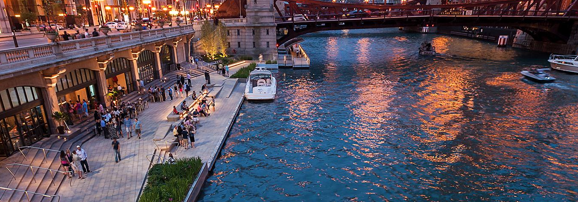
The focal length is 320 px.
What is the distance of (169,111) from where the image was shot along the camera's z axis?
27.5m

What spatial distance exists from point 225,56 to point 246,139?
3238 cm

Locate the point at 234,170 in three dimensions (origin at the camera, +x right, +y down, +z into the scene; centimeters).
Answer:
(-318, 414, 1906)

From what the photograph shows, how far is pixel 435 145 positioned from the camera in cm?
2171

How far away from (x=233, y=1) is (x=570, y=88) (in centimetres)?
5052

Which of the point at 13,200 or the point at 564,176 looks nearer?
the point at 13,200

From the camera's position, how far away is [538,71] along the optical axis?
40.4 metres

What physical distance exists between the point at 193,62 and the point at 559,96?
4590 cm

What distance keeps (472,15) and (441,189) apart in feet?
160

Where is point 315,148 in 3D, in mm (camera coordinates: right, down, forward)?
(1893, 3266, 21852)

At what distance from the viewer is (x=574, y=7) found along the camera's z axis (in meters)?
59.2

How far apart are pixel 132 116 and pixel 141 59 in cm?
1028

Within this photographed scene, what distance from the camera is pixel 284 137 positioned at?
23536 millimetres

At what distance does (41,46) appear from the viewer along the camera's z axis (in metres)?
18.1

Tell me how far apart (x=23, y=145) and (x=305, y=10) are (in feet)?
164

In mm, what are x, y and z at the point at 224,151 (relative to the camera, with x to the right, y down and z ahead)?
(-4239, 3378, 21309)

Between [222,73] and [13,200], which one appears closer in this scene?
[13,200]

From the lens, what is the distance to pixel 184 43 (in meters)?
47.0

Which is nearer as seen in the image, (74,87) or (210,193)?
(210,193)

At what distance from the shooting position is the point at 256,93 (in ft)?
105

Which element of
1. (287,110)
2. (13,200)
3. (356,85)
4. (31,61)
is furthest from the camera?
(356,85)

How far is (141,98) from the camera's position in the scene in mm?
29947

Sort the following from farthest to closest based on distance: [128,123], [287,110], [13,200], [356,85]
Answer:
[356,85], [287,110], [128,123], [13,200]
